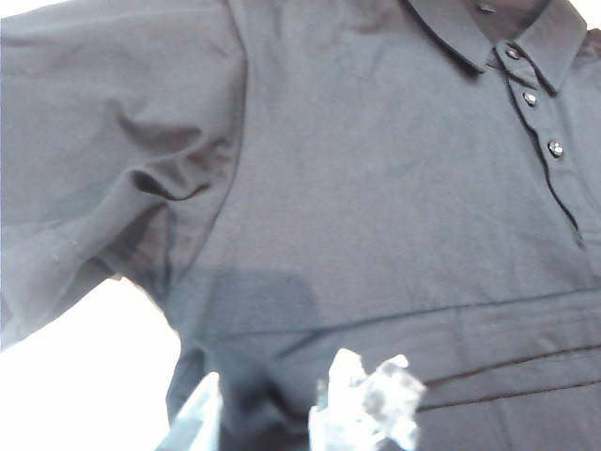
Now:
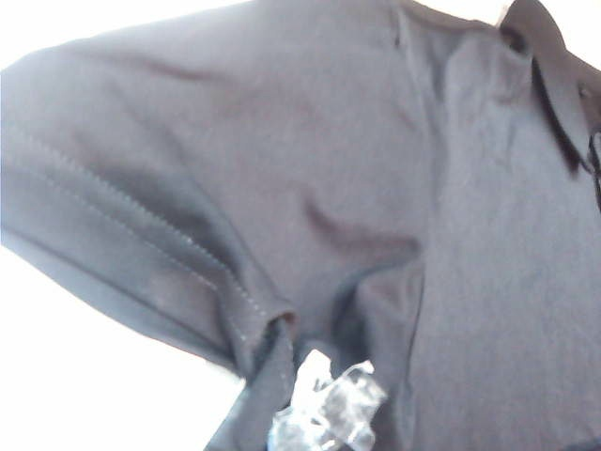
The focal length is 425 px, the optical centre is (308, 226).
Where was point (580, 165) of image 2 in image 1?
[482, 72]
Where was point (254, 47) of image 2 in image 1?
[85, 24]
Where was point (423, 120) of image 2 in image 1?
[264, 54]
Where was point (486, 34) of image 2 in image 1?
out of view
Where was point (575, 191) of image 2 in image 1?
[473, 94]
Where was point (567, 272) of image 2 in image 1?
[456, 161]
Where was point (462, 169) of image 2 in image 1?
[311, 87]
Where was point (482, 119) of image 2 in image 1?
[338, 47]
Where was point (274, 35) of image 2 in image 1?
[104, 14]
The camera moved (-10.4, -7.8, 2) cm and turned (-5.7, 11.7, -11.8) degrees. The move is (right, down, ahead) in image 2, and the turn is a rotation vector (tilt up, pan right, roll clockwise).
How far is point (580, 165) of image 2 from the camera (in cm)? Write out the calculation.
Same point in image 1: (482, 72)
Lens distortion: small
Without the rotation = (482, 72) rotated by (5.7, -11.7, 11.8) degrees = (423, 64)
Disparity in x = 423 - 580 = -157 px
Pixels from centre = 423 - 308 = 115 px
Depth = (focal length * move right - pixels from centre * move ahead) / disparity = (425 * (-10.4) - 115 * 2) / (-157) = (-4420 - 230) / (-157) = -4650 / (-157) = 29.6 cm
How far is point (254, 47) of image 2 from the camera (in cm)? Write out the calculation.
Same point in image 1: (85, 24)
Lens distortion: small
Without the rotation = (85, 24) rotated by (5.7, -11.7, 11.8) degrees = (3, -125)
Disparity in x = 3 - 254 = -251 px
Pixels from centre = 3 - 308 = -305 px
Depth = (focal length * move right - pixels from centre * move ahead) / disparity = (425 * (-10.4) - (-305) * 2) / (-251) = (-4420 - (-610)) / (-251) = -3810 / (-251) = 15.2 cm
